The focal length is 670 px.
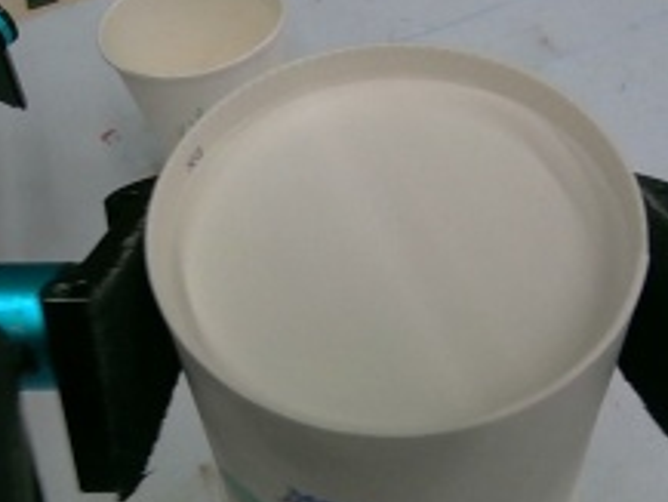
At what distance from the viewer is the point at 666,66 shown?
0.340 m

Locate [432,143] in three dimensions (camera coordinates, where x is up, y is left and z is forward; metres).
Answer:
(0.016, -0.015, 0.100)

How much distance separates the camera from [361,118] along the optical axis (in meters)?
0.104

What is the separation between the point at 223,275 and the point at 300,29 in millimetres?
325

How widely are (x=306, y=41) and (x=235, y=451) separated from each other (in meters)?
0.325

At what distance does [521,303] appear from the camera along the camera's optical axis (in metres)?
0.082

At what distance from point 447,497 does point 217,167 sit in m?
0.055

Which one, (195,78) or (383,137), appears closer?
(383,137)

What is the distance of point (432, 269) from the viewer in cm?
8.6

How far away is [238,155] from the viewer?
0.329 ft

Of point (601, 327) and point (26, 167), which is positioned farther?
point (26, 167)

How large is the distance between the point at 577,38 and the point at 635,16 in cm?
3.8

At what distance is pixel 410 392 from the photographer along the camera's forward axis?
0.076m

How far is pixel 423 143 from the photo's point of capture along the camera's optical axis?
100 millimetres

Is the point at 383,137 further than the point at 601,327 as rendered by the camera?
Yes

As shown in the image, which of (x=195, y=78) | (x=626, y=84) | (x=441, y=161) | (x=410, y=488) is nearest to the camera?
(x=410, y=488)

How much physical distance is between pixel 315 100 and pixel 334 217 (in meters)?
0.026

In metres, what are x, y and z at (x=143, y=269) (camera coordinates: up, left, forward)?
(-0.002, 0.025, 0.088)

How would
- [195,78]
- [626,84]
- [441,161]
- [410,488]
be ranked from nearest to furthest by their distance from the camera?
[410,488], [441,161], [195,78], [626,84]

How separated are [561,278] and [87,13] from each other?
402mm

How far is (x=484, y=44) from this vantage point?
14.26 inches

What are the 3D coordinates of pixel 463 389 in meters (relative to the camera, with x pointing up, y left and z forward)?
(-0.016, -0.015, 0.076)

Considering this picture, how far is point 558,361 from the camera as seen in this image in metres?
0.077
